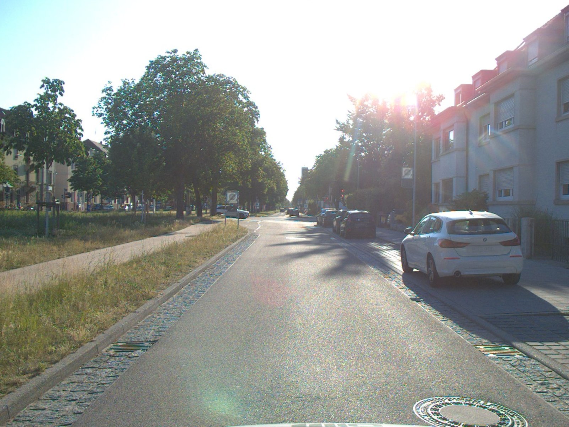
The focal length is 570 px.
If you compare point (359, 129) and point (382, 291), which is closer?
point (382, 291)

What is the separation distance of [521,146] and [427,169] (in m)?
22.0

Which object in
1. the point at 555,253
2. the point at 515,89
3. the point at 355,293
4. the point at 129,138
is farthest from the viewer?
the point at 129,138

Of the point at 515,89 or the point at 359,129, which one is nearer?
the point at 515,89

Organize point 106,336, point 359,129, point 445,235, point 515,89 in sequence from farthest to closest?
point 359,129 → point 515,89 → point 445,235 → point 106,336

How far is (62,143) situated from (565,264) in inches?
616

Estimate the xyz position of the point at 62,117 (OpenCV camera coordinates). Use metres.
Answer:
(-7.43, -3.06, 19.53)

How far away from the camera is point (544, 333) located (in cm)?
715

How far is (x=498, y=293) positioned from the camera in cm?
1023

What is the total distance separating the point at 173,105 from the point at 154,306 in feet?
101

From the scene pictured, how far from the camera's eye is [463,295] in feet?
33.3

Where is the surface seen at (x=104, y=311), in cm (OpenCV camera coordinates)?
(-239, 124, 771)

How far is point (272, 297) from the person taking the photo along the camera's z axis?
966 cm

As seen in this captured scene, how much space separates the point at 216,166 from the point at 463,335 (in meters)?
39.4

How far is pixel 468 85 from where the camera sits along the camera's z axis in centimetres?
3685

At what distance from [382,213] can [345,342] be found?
39.4m

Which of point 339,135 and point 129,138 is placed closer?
point 129,138

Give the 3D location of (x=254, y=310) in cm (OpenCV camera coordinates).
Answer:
(-44, 136, 845)

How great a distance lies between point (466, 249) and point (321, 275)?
10.7 feet

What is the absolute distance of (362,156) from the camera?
6583 centimetres

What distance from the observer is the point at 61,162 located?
64.1 ft

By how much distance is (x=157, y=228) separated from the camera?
2732 centimetres

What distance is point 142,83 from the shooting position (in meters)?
39.8
